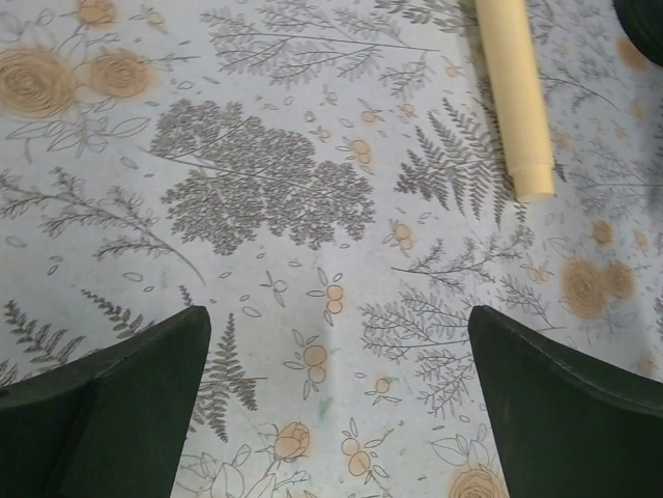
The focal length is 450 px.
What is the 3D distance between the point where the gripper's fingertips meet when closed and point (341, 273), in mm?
108

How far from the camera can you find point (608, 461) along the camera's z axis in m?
0.071

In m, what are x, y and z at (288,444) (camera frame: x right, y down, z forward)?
(-0.021, 0.098, 0.223)

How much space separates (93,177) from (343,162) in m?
0.137

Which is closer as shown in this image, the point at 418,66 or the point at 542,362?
the point at 542,362

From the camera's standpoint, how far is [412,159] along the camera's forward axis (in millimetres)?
296

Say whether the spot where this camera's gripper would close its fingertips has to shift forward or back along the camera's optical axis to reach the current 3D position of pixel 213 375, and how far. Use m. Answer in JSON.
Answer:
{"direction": "forward", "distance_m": 0.070}

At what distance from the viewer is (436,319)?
0.271 metres

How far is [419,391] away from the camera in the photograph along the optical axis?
0.835 ft

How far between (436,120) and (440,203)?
0.205 feet

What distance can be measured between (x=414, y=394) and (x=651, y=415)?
0.202 meters

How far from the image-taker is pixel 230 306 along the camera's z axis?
0.757 ft

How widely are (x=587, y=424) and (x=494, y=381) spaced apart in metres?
0.047

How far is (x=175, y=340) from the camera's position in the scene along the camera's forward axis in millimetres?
120

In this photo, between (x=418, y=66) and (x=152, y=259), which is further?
(x=418, y=66)

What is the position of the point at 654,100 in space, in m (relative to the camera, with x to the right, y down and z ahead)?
(0.313, -0.144, 0.417)

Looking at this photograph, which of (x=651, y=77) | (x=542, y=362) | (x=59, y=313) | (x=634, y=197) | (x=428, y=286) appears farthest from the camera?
(x=651, y=77)

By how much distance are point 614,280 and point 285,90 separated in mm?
282

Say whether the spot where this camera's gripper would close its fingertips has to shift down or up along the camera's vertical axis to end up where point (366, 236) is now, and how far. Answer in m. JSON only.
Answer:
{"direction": "up", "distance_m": 0.028}

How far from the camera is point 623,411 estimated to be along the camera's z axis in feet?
0.218

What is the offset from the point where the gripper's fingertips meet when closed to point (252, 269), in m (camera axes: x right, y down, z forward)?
(-0.045, -0.010, 0.090)

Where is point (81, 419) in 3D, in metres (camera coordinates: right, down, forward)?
(-0.043, 0.029, 0.077)

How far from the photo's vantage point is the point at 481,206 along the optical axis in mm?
306

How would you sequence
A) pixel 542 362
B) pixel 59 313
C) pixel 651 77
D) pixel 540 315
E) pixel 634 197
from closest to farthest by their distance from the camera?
pixel 542 362 → pixel 59 313 → pixel 540 315 → pixel 634 197 → pixel 651 77

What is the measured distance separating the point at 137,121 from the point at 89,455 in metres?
0.199

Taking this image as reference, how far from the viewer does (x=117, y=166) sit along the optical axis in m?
0.229
